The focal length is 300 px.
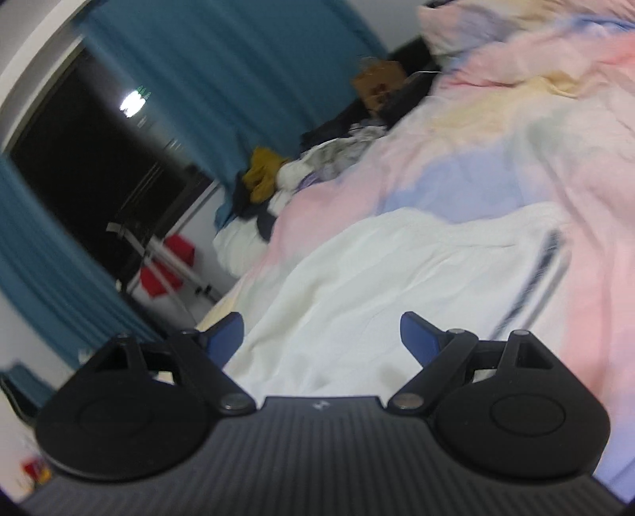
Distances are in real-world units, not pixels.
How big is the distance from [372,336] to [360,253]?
0.14 metres

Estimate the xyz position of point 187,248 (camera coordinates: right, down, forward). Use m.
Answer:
(-0.813, -0.002, 1.637)

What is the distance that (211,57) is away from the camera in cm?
138.7

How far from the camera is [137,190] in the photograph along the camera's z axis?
64.94 inches

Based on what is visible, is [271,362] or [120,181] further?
[120,181]

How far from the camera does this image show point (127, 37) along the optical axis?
1129 millimetres

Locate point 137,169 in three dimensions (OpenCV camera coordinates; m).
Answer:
(-1.220, -0.520, 1.616)

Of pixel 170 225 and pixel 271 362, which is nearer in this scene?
pixel 271 362

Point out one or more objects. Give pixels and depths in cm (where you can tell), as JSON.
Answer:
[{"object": "pastel bedspread", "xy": [495, 158], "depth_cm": 42.4}, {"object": "dark window", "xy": [79, 167]}]

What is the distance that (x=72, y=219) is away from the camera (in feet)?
4.93

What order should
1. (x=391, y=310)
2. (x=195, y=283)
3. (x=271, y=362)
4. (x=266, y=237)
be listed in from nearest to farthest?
(x=391, y=310)
(x=271, y=362)
(x=266, y=237)
(x=195, y=283)

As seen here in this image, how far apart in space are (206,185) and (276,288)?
1.31 meters

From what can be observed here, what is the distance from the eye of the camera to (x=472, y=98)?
1.968 feet

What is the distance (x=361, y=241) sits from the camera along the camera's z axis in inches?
17.95

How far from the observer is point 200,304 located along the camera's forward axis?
1.70 m

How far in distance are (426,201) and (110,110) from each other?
202.6cm

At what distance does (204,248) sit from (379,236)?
150.6 cm

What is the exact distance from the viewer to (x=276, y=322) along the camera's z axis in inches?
17.41
